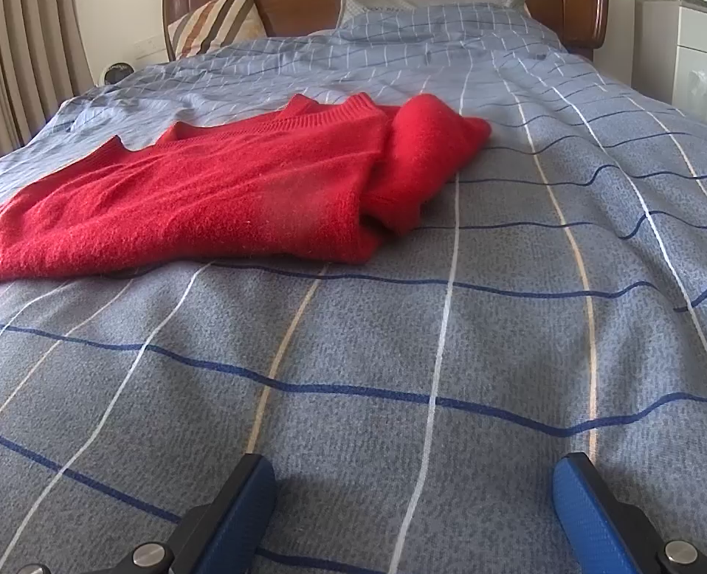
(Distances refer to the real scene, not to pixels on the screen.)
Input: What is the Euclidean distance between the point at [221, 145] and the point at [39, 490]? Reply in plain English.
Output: As the crow flies, the point at [221, 145] to the point at [39, 490] is 249 mm.
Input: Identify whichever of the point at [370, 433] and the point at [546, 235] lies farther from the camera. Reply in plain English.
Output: As for the point at [370, 433] and the point at [546, 235], the farther away is the point at [546, 235].
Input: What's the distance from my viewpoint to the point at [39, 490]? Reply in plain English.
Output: Looking through the camera, the point at [39, 490] is about 99 mm away.
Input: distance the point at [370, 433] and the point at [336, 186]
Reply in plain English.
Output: The Euclidean distance from the point at [370, 433] to the point at [336, 186] measures 108 mm.
